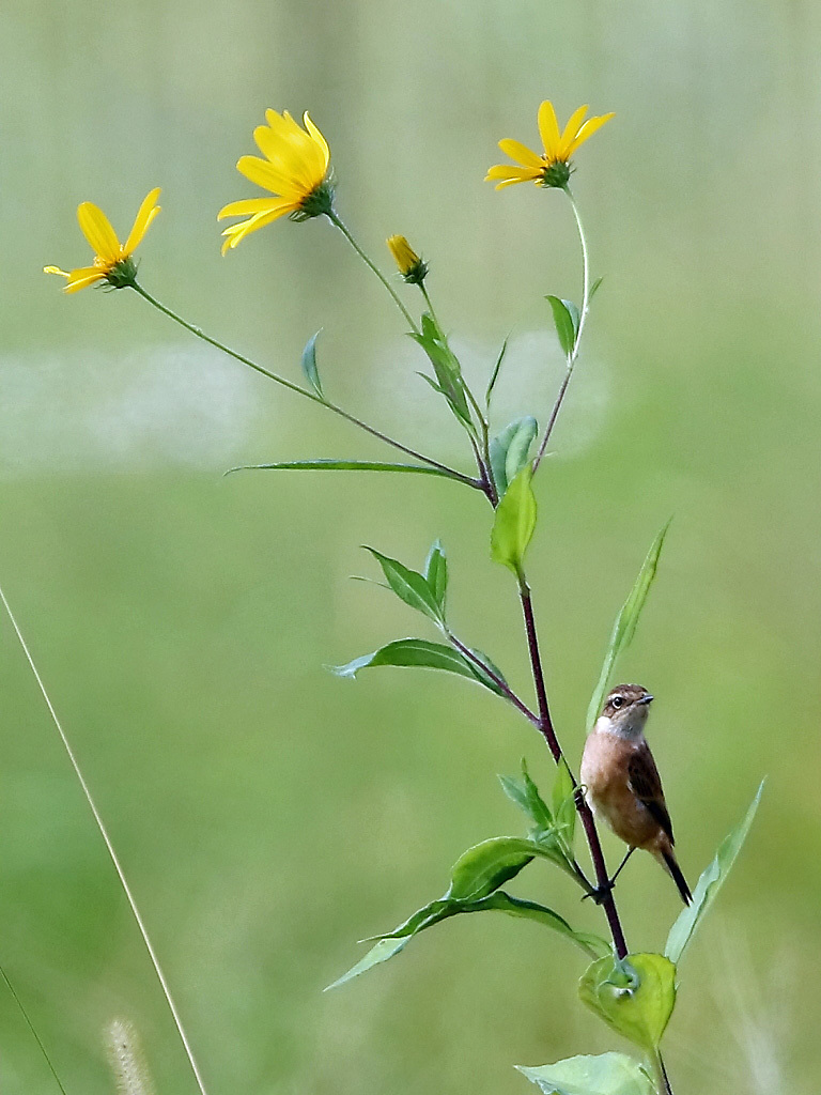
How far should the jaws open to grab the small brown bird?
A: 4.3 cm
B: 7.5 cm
A
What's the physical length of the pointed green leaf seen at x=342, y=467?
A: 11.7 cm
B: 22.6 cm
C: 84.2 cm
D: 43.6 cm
A
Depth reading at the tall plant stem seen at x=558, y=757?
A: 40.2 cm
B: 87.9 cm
B
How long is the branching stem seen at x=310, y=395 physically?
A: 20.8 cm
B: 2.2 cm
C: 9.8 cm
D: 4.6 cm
A
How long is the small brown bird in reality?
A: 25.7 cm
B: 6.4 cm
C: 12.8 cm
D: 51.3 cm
C
